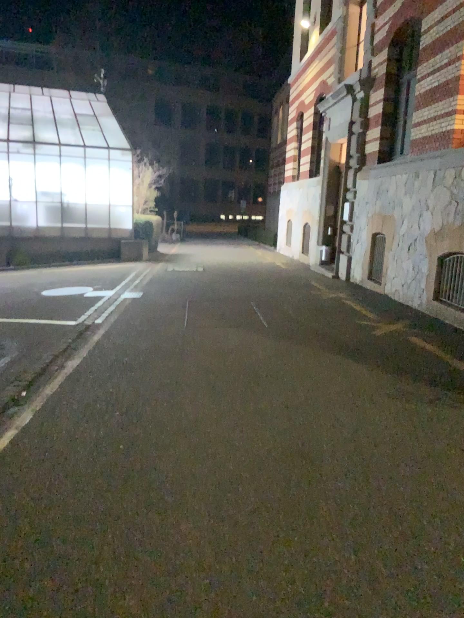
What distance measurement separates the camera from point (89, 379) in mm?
4684

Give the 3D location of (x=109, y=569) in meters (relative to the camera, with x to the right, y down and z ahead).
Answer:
(-0.52, 1.13, 2.19)

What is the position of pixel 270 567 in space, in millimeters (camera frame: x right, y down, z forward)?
(170, 1137, 2215)

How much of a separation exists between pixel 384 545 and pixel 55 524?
1.56 m

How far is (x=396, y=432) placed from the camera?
3.64m

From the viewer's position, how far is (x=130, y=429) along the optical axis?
3.62 metres

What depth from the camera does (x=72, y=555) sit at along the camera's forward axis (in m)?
2.27

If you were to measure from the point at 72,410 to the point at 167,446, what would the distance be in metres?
1.01

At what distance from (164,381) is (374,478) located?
7.23ft

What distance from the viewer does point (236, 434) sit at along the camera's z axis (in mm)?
3566

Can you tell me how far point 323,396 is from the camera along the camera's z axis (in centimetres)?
433

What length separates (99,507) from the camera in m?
2.65

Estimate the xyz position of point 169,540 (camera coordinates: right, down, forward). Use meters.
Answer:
(-0.29, 1.10, 2.38)

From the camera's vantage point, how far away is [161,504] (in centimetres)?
268

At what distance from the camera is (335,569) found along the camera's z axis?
221 cm

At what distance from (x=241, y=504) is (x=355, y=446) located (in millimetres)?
1049
